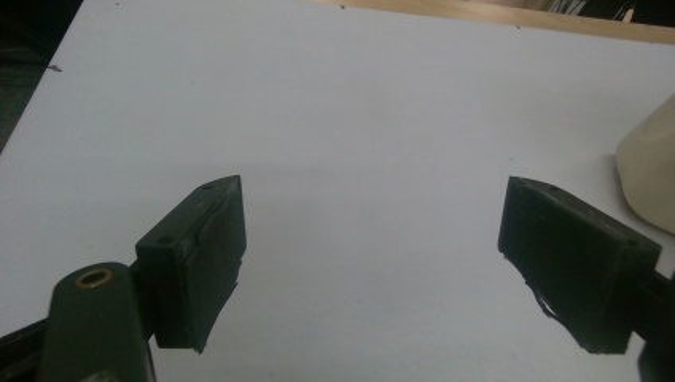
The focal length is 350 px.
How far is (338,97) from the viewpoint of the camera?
0.798 feet

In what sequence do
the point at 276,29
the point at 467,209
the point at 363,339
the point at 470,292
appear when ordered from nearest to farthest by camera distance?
the point at 363,339 → the point at 470,292 → the point at 467,209 → the point at 276,29

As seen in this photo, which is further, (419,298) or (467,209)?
(467,209)

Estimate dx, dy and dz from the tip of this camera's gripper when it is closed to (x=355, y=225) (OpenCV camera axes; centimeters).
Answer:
(0.0, 1.6, 7.0)

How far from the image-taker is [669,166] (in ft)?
0.651

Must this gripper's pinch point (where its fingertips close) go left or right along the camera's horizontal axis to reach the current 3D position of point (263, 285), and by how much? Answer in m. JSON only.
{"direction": "left", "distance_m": 0.042}

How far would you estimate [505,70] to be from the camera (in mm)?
314

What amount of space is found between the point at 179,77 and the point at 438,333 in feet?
0.705

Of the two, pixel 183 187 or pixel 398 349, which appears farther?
pixel 183 187

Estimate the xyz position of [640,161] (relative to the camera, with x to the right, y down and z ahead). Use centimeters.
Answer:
(19.3, -1.9, 21.9)

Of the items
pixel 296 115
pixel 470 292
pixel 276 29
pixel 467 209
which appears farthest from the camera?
pixel 276 29

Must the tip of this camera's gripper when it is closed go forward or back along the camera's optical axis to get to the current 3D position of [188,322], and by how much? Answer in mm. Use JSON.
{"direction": "back", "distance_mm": 45}

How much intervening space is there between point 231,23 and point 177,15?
0.041 m

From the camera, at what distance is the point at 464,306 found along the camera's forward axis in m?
0.165

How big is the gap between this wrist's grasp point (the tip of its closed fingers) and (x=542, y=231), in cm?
4.9

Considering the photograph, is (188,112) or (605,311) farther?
(188,112)

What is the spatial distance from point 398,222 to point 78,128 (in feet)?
0.591

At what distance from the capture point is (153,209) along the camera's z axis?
0.539ft

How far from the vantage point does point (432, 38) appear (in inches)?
12.73

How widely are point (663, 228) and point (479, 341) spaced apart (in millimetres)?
154

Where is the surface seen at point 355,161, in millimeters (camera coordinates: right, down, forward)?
(11, -18, 209)

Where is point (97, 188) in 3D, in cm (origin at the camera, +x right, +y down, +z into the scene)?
(-11.6, -0.1, 16.5)

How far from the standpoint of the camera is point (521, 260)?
0.309 ft

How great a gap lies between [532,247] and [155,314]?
0.091m

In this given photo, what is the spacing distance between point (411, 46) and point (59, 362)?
0.317m

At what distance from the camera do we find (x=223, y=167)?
0.187m

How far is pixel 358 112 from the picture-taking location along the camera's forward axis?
0.781ft
